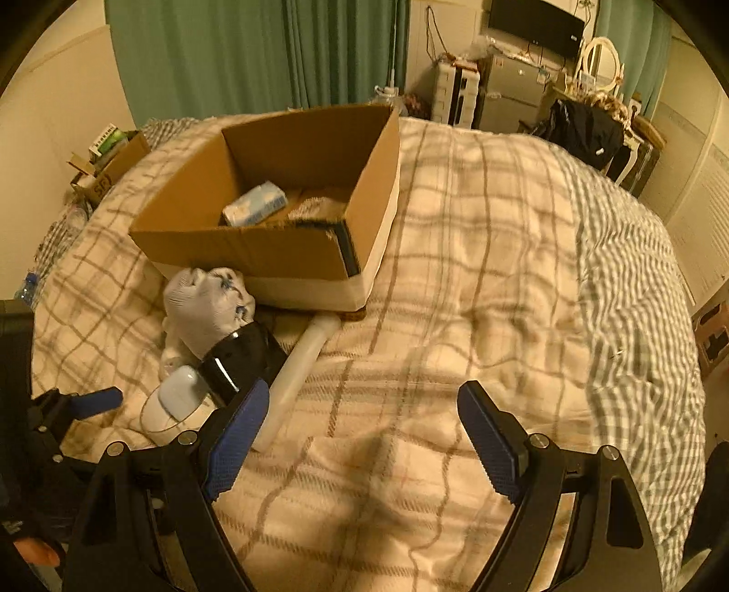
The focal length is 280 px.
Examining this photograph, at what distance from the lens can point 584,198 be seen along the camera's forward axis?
285 mm

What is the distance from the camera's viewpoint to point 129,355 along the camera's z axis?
221 mm

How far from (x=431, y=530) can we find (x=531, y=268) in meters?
0.250

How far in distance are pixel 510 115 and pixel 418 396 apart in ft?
6.671

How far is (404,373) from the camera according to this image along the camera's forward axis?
184mm

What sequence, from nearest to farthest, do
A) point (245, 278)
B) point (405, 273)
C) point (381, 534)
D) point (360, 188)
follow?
1. point (381, 534)
2. point (360, 188)
3. point (245, 278)
4. point (405, 273)

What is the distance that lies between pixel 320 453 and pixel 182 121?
2.793 feet

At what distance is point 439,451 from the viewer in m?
0.155

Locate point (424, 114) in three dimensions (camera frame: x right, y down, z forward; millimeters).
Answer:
(436, -1349, 1633)

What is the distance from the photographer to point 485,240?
264mm

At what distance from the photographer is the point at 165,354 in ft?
0.702

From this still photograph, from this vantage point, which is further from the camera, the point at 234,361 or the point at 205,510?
the point at 234,361

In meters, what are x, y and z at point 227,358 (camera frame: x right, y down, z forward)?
(-0.093, 0.037, 0.173)

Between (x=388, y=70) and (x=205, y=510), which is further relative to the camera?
(x=388, y=70)

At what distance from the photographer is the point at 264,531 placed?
0.329ft

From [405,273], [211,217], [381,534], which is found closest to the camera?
[381,534]

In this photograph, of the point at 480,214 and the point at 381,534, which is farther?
the point at 480,214

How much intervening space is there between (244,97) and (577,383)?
1950mm

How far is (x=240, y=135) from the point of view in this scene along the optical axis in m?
0.274

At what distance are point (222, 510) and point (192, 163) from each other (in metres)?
0.324

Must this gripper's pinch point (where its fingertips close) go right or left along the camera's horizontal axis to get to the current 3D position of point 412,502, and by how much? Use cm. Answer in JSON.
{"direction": "right", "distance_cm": 2.6}

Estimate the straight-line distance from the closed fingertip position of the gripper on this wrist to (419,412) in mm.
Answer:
62

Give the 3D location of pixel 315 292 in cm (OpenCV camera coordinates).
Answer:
(-3.5, -0.8, 19.9)

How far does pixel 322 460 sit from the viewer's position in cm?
14.2

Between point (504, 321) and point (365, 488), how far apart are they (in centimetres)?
18.1

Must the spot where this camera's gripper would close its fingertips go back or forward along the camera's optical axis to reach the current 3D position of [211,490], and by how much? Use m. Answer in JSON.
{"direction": "back", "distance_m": 0.074}

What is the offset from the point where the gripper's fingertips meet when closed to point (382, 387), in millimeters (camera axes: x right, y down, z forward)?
(12, 19, 50)
